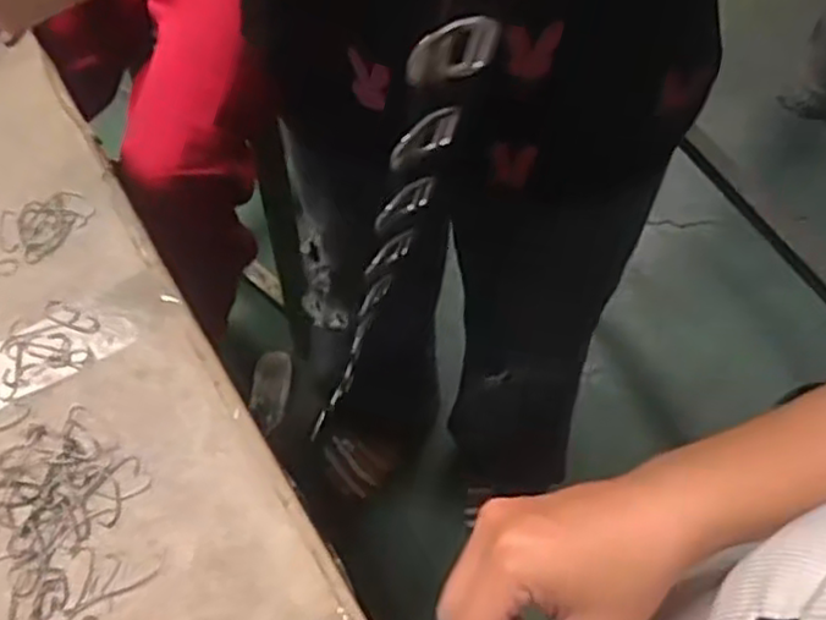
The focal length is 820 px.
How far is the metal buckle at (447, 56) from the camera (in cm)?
32.6
